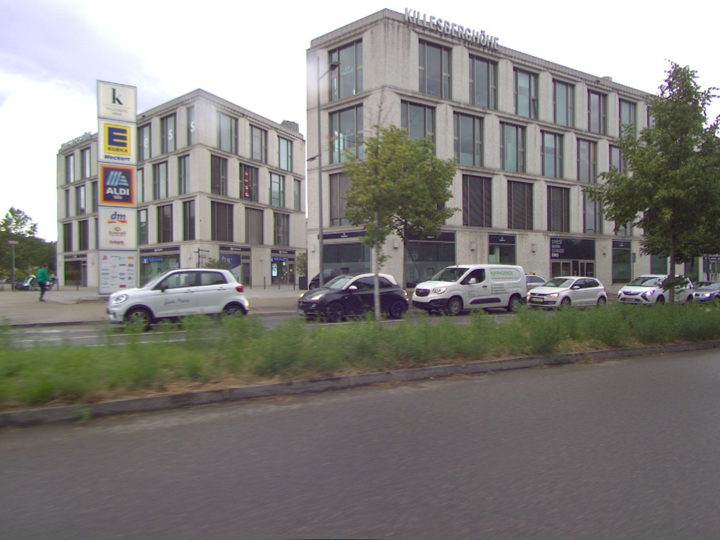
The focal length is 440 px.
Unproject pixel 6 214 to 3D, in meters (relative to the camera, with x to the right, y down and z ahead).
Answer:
(-30.10, -4.53, 36.44)

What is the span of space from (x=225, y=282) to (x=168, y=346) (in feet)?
18.4

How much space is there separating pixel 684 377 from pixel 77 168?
58.9 meters

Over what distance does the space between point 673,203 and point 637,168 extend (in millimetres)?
1330

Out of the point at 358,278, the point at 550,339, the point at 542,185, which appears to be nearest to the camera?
the point at 550,339

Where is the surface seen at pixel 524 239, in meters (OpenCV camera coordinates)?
(11.89, -2.14, 32.75)

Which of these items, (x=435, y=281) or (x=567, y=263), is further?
(x=567, y=263)

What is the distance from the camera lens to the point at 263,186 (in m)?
44.4

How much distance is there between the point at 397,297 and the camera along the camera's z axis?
575 inches

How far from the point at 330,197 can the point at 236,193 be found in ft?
50.9

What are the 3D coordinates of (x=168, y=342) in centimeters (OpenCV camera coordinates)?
(-295, 108, 671)

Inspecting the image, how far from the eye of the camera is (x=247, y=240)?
42220mm

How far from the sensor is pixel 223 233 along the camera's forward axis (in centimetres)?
4013

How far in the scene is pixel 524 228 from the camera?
32.8 meters

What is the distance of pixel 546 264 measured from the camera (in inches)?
1334

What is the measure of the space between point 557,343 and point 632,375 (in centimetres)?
155

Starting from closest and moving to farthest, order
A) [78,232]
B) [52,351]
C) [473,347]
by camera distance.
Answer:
1. [52,351]
2. [473,347]
3. [78,232]

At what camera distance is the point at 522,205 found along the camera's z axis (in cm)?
3326

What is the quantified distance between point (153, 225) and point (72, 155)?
1907cm

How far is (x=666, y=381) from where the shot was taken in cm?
660

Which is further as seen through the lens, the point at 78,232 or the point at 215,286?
the point at 78,232

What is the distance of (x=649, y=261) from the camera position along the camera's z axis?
5016cm

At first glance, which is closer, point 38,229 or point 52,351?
point 52,351
